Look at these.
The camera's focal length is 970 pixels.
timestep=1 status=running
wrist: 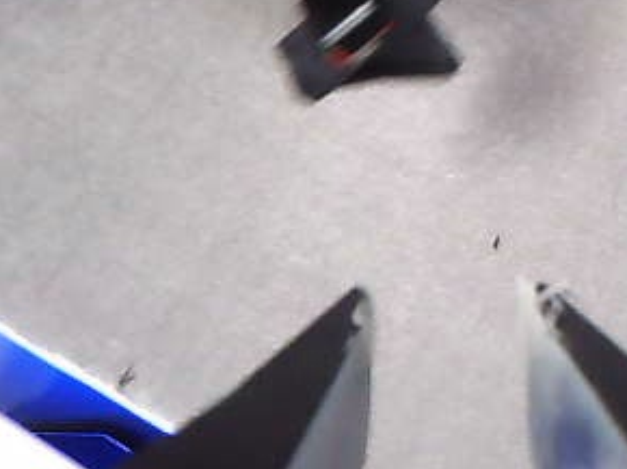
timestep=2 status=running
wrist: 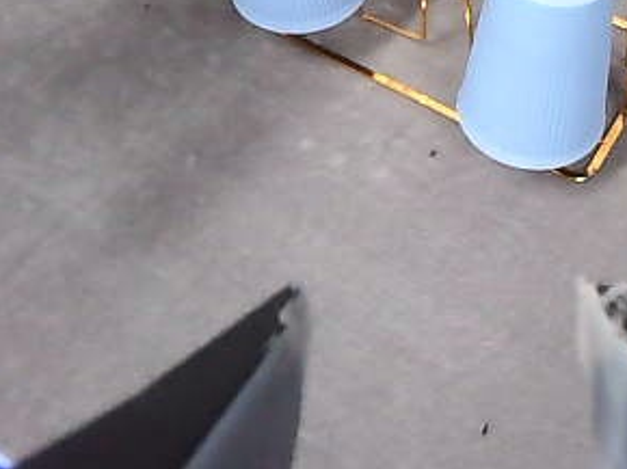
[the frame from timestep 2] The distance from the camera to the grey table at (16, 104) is 23.6 inches.
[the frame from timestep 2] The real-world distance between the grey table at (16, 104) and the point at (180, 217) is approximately 5.1 inches.
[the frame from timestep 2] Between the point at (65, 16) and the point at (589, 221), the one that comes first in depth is the point at (589, 221).
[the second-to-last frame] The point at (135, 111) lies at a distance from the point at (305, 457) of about 15.2 inches.
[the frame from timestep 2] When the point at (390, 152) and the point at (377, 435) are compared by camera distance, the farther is the point at (390, 152).
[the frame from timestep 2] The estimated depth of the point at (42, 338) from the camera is 20.6 inches.
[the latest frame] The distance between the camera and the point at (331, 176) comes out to 22.0 inches.
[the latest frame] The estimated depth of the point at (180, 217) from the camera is 21.8 inches.
